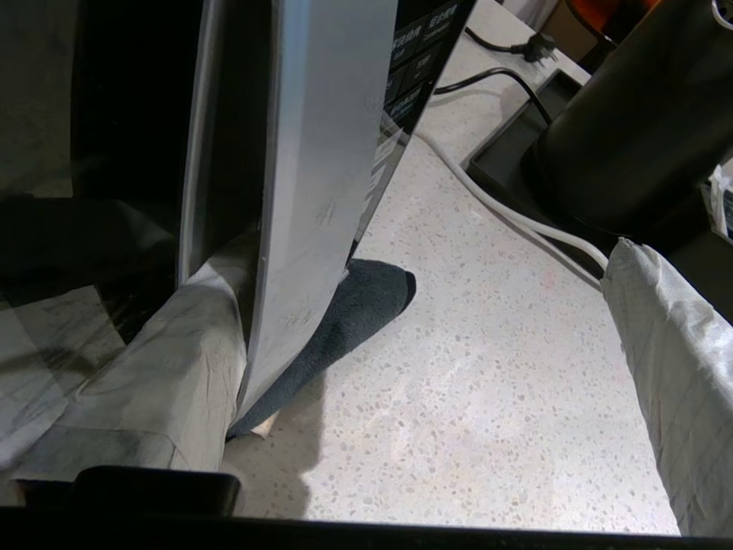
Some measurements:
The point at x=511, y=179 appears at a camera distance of 43.2 cm.
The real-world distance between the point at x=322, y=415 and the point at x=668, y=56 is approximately 32.8 cm.
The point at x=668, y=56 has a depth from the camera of 32.2 cm.
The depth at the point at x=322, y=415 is 27.7 cm.
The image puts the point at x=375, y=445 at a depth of 27.5 cm.
